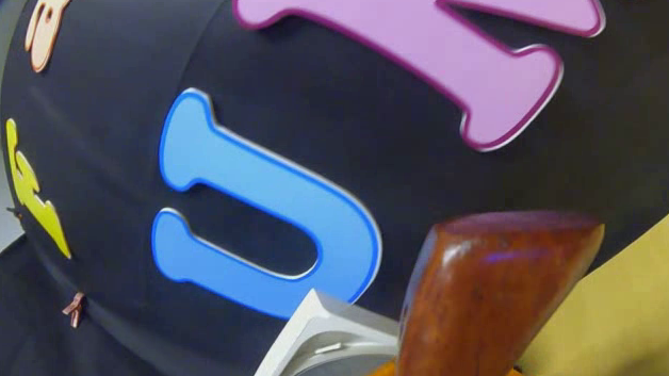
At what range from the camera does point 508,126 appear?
26.8 centimetres

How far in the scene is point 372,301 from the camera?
1.402 feet

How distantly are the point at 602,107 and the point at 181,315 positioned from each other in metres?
0.68

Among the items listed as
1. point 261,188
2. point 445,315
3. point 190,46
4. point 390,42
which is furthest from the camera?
point 261,188

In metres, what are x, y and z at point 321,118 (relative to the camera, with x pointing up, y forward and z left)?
(0.069, 0.298, 0.014)

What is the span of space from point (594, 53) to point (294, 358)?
403 mm

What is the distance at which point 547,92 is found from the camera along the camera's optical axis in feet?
0.79

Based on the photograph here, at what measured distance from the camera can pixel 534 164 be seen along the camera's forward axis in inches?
11.43

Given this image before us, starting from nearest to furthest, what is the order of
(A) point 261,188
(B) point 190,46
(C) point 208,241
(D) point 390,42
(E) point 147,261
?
1. (D) point 390,42
2. (B) point 190,46
3. (A) point 261,188
4. (C) point 208,241
5. (E) point 147,261

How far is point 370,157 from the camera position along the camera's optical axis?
311mm

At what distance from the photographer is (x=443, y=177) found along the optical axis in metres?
0.31

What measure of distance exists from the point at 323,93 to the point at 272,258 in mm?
226

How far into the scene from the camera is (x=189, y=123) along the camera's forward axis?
318 mm

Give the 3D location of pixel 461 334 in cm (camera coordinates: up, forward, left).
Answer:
(-3.3, 5.8, -2.3)

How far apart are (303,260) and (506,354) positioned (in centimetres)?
35.1

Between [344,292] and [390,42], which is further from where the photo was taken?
[344,292]

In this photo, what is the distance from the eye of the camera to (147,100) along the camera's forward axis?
31.7 centimetres

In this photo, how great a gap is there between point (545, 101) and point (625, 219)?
0.799ft

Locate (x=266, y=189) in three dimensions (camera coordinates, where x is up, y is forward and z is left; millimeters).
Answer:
(-1, 343, 69)

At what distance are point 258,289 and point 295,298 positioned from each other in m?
0.05

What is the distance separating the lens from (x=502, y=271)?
0.05 meters

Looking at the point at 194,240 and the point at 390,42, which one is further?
the point at 194,240
